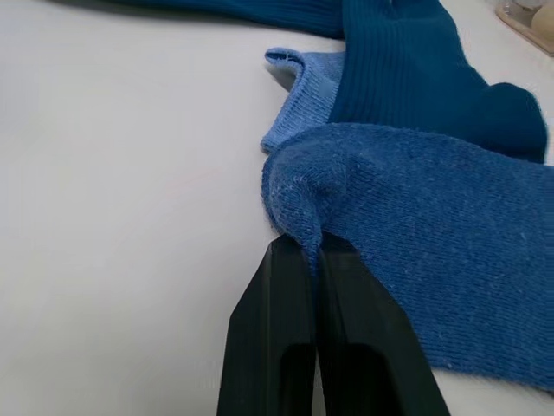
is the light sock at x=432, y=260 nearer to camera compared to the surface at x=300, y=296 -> no
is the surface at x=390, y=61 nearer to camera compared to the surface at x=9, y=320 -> no
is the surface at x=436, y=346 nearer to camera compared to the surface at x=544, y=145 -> yes
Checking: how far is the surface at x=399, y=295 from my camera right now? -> 9.5 cm
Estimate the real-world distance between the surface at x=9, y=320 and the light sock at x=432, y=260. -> 11.1 cm
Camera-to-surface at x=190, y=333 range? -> 8.5 cm
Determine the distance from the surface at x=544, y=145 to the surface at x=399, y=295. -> 9.7 cm
